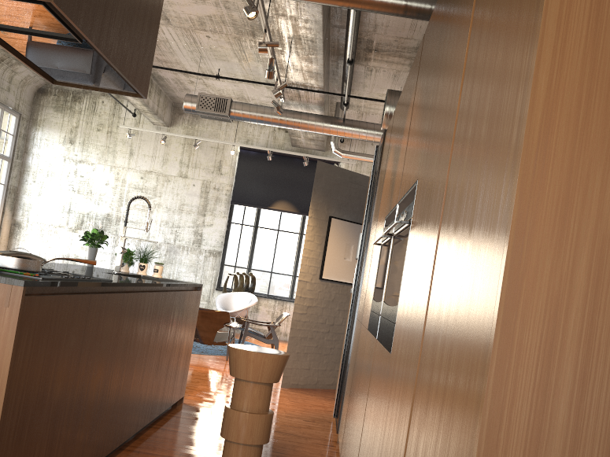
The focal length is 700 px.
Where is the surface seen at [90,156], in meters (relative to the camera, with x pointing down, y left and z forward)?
(-1.73, 5.22, 17.17)

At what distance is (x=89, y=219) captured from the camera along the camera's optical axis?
17044 millimetres

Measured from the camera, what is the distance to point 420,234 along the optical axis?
8.91 feet

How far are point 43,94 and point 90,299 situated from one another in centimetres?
1485

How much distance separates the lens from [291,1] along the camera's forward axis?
27.2 feet

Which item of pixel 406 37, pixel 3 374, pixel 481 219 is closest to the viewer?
pixel 481 219

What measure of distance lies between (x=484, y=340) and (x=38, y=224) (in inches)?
673

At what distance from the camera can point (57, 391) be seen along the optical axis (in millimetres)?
3617

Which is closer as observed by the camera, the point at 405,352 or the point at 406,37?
the point at 405,352

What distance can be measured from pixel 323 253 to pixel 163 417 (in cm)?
387

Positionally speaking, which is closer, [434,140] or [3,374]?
[434,140]

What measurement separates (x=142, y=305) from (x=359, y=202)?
18.0ft

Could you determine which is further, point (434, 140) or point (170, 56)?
point (170, 56)

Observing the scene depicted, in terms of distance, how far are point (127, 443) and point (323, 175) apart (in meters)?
5.17

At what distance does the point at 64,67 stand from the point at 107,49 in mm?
595

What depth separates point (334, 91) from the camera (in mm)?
13876

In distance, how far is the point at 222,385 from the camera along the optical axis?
8.79 metres

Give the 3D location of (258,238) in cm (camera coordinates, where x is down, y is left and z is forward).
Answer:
(25, 113, 1699)

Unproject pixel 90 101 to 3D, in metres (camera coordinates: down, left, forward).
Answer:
(-3.10, 5.24, 17.29)

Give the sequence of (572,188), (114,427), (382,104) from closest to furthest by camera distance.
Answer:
(572,188)
(114,427)
(382,104)

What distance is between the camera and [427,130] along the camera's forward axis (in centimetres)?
307

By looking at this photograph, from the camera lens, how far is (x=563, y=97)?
1352 mm

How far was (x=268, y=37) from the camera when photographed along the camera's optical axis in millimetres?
7138
